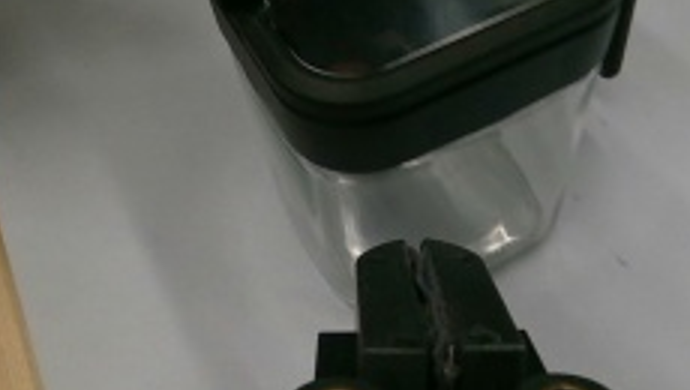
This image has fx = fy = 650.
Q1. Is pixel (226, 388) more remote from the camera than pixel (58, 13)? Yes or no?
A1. No.

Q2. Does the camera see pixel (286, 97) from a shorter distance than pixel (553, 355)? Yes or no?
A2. Yes.

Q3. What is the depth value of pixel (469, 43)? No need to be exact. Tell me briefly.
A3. Along the camera's viewing axis, pixel (469, 43) is 117mm out.

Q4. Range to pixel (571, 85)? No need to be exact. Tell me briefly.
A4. Measured from the camera, pixel (571, 85) is 131mm away.

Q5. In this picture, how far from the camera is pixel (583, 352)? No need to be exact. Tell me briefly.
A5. Measured from the camera, pixel (583, 352) is 169mm away.

